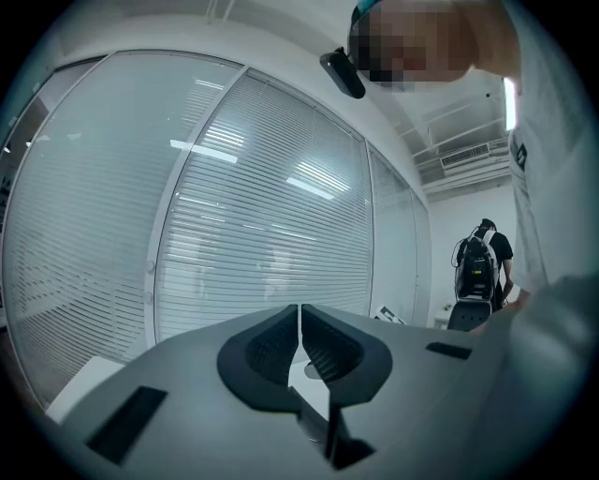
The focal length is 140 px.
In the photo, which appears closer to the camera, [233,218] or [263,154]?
[233,218]

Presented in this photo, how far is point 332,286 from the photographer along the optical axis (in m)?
0.671

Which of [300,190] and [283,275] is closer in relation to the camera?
[283,275]

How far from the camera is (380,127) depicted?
125.3 cm

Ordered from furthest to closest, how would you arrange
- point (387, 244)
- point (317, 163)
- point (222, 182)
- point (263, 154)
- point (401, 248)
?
1. point (401, 248)
2. point (387, 244)
3. point (317, 163)
4. point (263, 154)
5. point (222, 182)

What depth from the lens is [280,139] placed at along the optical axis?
589mm

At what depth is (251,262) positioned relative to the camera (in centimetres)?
48.6

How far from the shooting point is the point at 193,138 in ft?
1.208

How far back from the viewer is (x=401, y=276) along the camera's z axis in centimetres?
109.4

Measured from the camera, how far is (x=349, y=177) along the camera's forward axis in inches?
32.39

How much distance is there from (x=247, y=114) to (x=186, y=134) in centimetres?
29.6

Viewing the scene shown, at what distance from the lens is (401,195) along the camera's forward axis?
1297 mm

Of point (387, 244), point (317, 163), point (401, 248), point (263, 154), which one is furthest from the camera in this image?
point (401, 248)

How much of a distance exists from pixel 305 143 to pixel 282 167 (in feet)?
0.767

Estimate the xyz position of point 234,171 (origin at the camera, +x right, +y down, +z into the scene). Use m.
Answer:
(-0.249, -0.256, 0.472)

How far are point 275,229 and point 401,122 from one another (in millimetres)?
2549

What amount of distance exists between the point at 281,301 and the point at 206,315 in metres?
0.277

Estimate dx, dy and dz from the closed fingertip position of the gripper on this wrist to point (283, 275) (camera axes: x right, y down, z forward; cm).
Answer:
(-7.8, 8.8, 43.4)

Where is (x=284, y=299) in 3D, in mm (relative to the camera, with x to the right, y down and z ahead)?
(-64, 241, 538)

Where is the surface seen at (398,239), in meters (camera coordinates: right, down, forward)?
(0.857, 0.002, 1.101)

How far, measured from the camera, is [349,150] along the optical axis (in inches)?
34.33

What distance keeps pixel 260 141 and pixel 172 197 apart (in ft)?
1.382

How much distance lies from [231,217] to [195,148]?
29.7cm

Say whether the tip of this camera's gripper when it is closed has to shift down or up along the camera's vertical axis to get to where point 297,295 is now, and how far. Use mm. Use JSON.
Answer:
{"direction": "down", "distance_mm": 183}

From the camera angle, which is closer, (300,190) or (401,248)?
(300,190)

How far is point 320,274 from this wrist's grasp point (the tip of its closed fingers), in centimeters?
54.6

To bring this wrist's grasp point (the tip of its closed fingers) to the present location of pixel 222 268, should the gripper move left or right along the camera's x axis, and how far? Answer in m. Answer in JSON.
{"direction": "left", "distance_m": 0.271}
